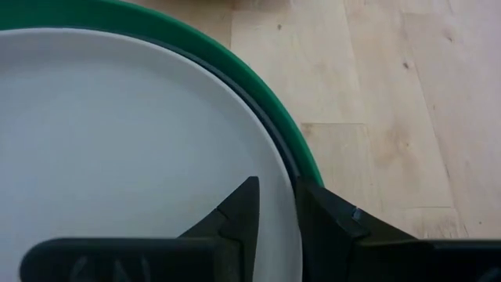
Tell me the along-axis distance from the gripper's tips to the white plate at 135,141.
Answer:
2.7 centimeters or so.
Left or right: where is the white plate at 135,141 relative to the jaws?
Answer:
Left for the white plate at 135,141.
